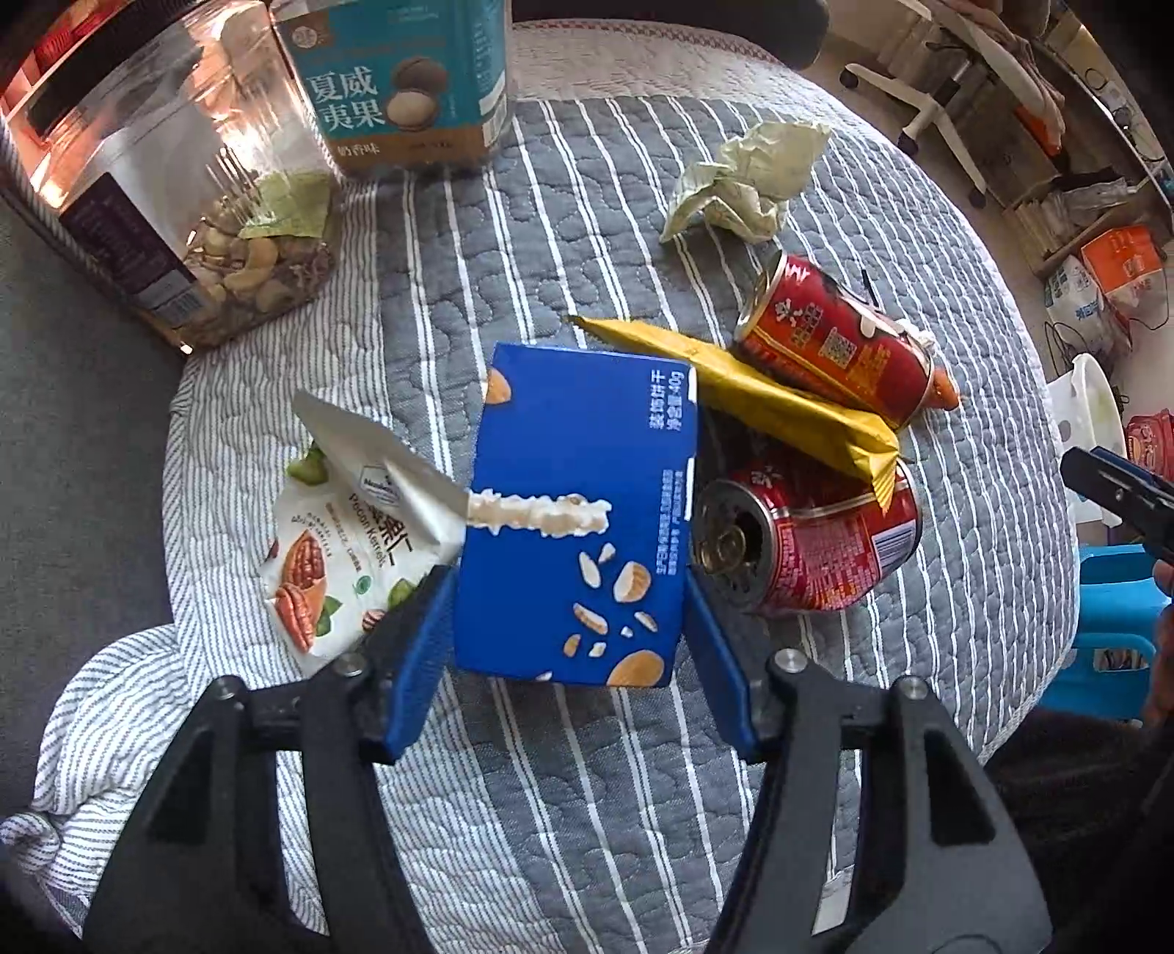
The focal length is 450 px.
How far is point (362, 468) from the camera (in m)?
0.125
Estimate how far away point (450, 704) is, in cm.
14.6
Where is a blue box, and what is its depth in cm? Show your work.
Location: (580, 514)
Opposite edges: (561, 682), (594, 351)
Span in the image = √((594 - 561)² + (682 - 351)²) = 333 px
Real span ≈ 8.8 cm
Distance = focal length · real span / span in the image = 450 · 8.8 / 333 = 11.9 cm
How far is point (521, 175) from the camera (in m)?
0.197
